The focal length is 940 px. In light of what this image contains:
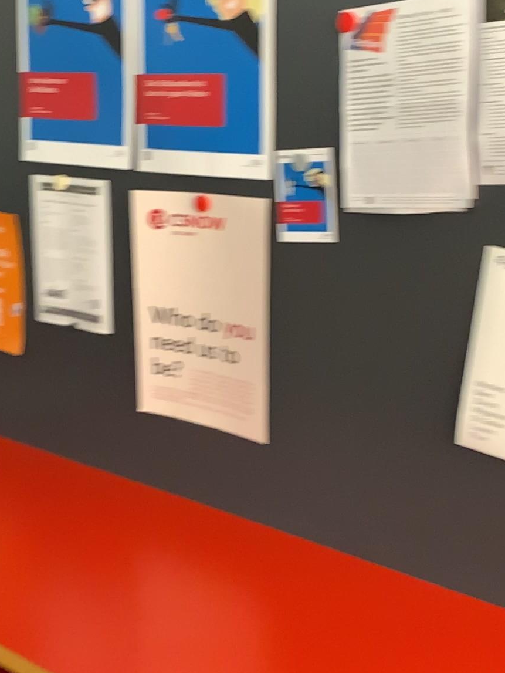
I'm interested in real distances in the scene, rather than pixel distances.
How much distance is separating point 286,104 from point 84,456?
32.6 inches

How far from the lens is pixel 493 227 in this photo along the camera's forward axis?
130 centimetres

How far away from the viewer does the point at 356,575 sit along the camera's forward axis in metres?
1.51

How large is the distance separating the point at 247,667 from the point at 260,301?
56 cm

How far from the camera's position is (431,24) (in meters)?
1.28

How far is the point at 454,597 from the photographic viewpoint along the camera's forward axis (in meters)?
1.45

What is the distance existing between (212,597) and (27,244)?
807 mm

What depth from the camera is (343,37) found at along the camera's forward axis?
53.8 inches

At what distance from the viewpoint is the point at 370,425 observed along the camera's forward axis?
1490 millimetres

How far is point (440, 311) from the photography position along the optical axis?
1.37m

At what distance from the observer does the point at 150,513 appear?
171 centimetres

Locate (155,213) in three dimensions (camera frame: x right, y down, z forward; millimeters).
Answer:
(-173, -216, 1654)

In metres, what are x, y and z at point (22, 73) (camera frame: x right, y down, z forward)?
(-0.44, -0.51, 1.77)

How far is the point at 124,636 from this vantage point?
1344mm

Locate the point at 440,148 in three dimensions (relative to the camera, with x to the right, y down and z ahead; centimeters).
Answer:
(26, -26, 130)

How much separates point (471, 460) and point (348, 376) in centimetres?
23
